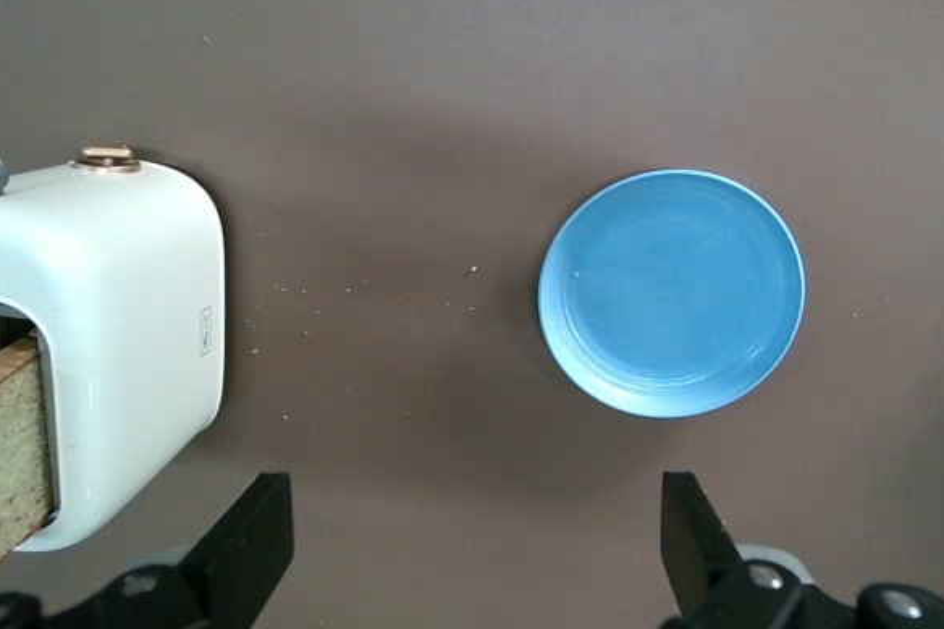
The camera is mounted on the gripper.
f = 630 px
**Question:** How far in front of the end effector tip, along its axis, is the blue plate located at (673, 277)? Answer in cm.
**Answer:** 32.3 centimeters

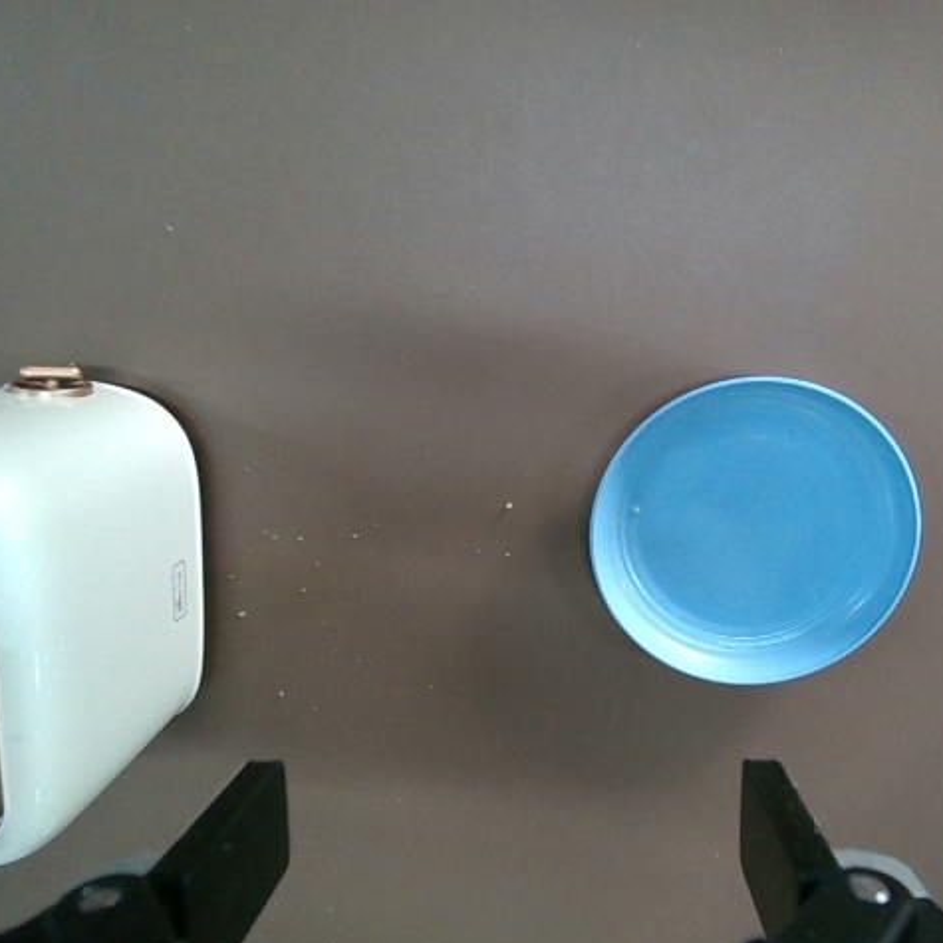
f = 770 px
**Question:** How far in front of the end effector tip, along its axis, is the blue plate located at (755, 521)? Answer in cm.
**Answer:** 32.0 centimeters

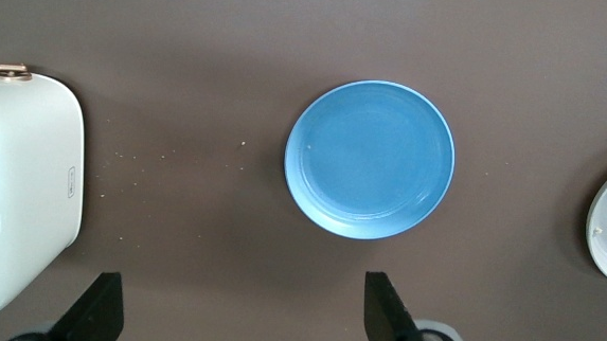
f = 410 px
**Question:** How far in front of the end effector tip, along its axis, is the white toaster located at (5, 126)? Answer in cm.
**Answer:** 20.6 centimeters

